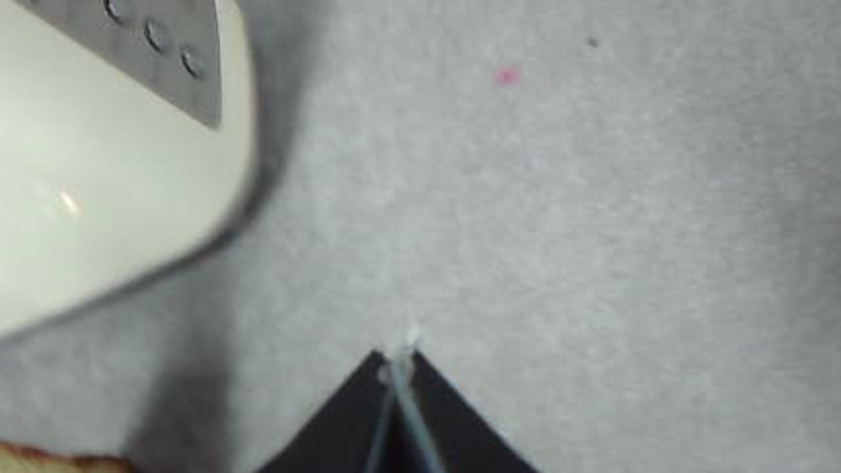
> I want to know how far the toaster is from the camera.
~29.1 cm
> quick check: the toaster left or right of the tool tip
Left
